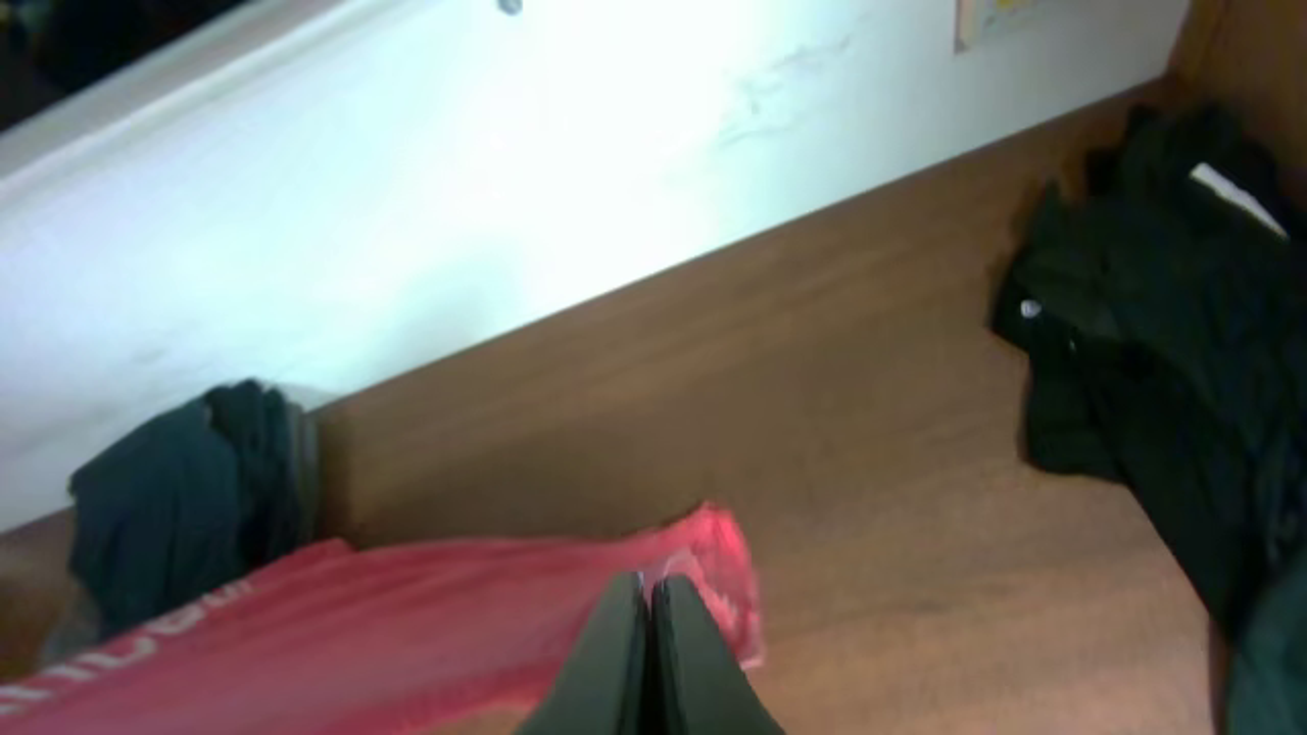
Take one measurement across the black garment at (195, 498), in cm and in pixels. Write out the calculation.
Real size: about 25.6 cm
Endpoints: (70, 558), (291, 452)
Apparent size = sqrt((291 - 70)^2 + (558 - 452)^2) = 245 px
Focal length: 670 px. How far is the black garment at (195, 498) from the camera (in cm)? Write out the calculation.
Distance from the camera = focal length * real size / apparent size = 670 * 25.6 / 245 = 70.0 cm
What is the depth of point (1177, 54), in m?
0.649
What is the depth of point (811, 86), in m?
0.602
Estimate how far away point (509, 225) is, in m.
0.666
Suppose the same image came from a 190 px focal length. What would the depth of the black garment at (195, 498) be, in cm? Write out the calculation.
Distance from the camera = focal length * real size / apparent size = 190 * 25.6 / 245 = 19.9 cm
